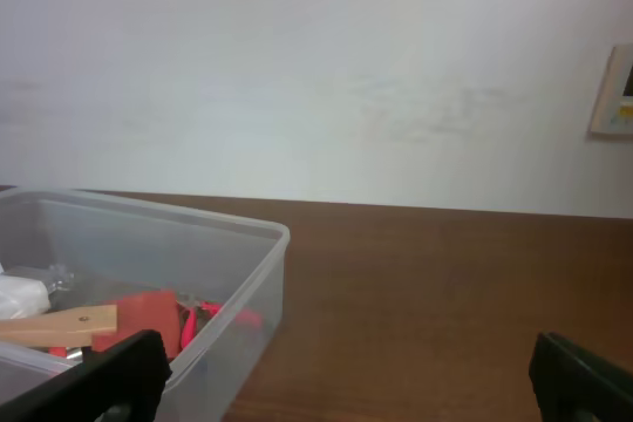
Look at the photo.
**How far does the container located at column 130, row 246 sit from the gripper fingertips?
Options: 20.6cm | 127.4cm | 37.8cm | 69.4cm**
37.8cm

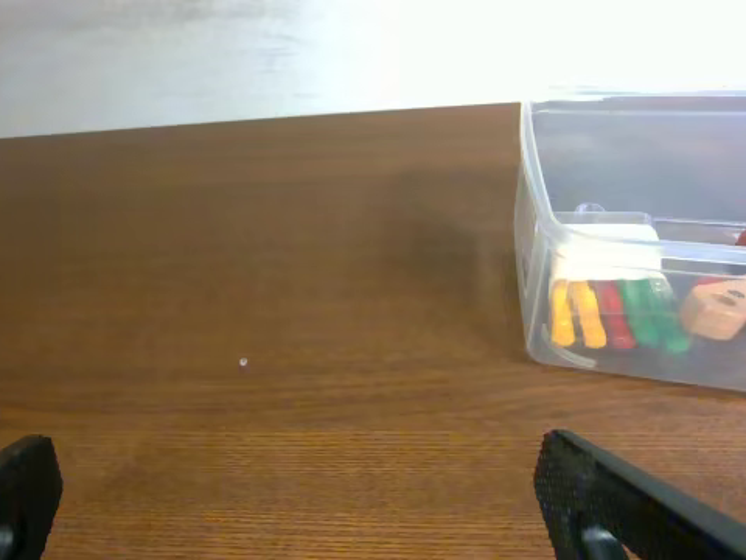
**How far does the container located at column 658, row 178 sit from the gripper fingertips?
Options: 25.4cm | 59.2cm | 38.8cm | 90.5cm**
38.8cm

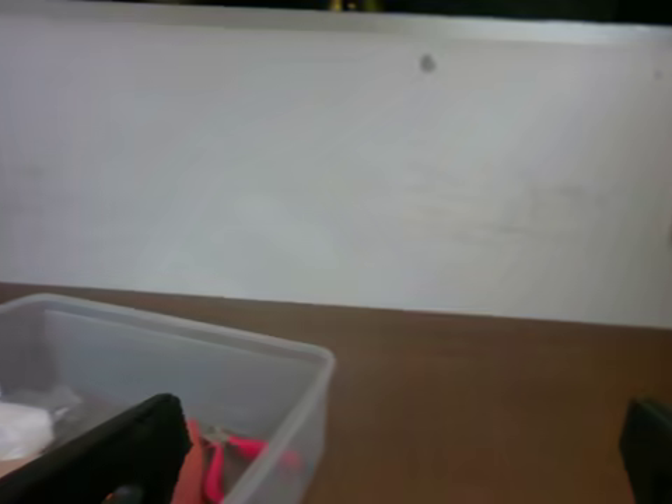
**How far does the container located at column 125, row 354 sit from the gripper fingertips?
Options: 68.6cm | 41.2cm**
41.2cm

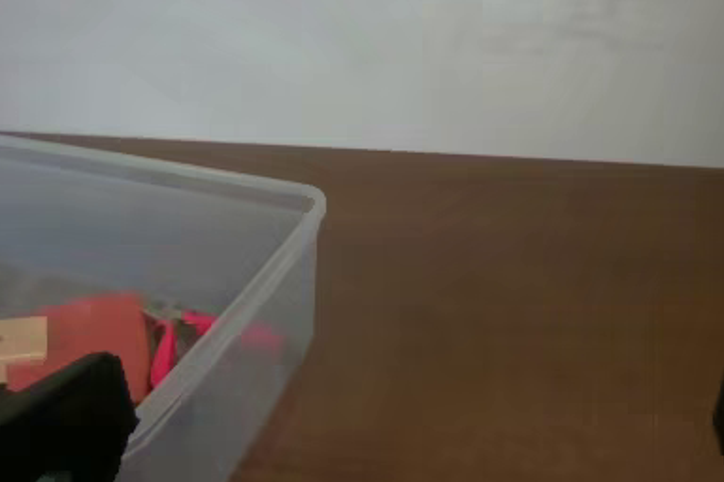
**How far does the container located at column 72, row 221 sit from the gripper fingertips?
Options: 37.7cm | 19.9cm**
37.7cm

